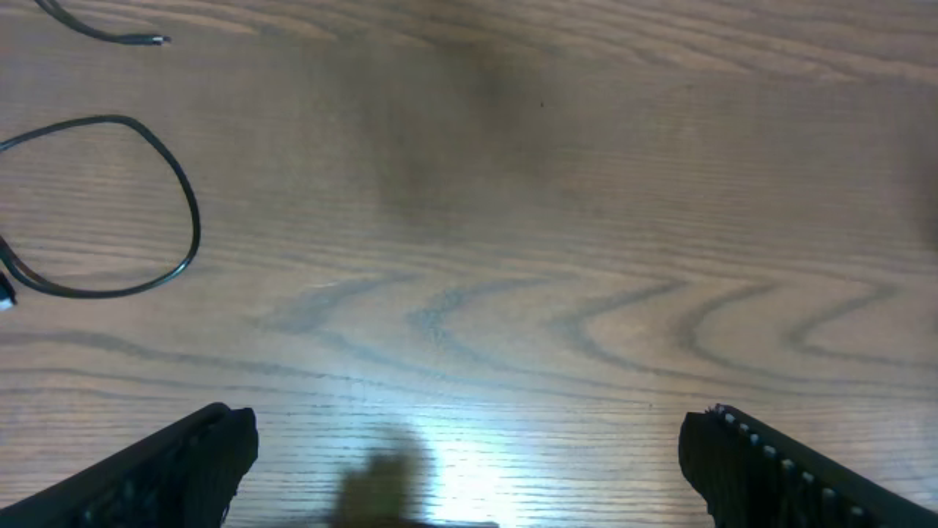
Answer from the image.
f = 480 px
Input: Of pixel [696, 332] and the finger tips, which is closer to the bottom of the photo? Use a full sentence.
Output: The finger tips are nearer the bottom of the photo than pixel [696, 332].
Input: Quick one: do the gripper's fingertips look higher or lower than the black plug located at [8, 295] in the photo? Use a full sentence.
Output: In the photo, the gripper's fingertips appear lower than the black plug located at [8, 295].
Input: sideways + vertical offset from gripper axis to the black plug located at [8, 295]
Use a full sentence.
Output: In the gripper's own frame, pointing the fingers straight at the black plug located at [8, 295] calls for a shift of 324 millimetres to the left and 92 millimetres down.
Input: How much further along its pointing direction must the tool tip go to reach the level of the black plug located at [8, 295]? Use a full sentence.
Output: The fingertips would come level with the black plug located at [8, 295] after a forward move of 214 millimetres.
